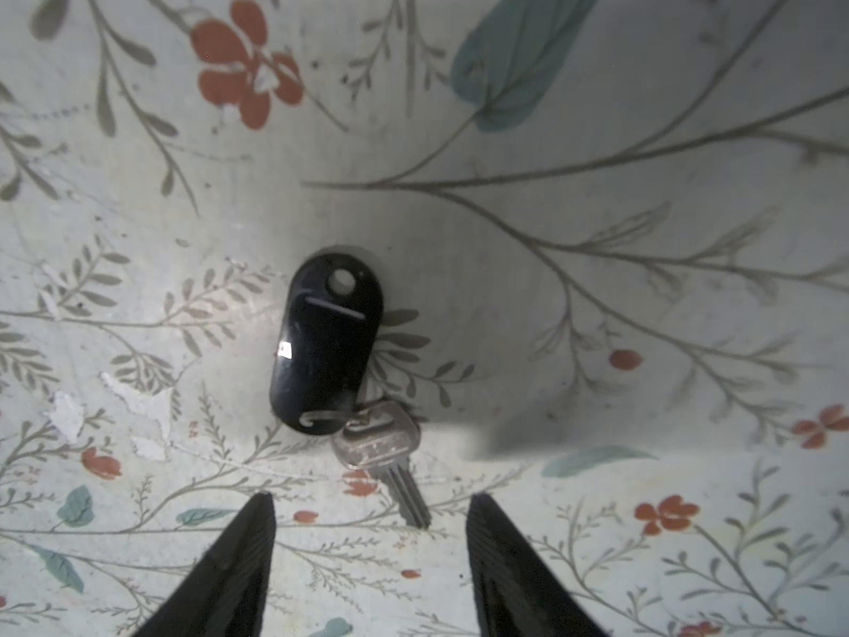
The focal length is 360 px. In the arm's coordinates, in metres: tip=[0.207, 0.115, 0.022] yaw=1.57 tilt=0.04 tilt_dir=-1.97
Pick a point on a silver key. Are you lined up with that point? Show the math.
Silver key: pixel (379, 446)
Going straight down, the gripper lands at: (370, 473)
Error right in the image ≈ 0.002 m
Error up in the image ≈ 0.011 m
Image right, in the arm's axes = (cos(yaw), sin(yaw)) = (cos(1.57), sin(1.57)) = (0.001, 1.000)
Image up, in the arm's axes = (-sin(yaw), cos(yaw)) = (-1.000, 0.001)
Move = error right × image right + error up × image up = 0.002 × (0.001, 1.000) + 0.011 × (-1.000, 0.001) = (-0.011, 0.002) m
Target = tip + move = (0.207, 0.115) + (-0.011, 0.002) = (0.196, 0.117) m
Length of the move = √((-0.011)² + 0.002²) = 0.011 m
Lined up (within 0.02 m)? 0.011 < 0.02, so yes
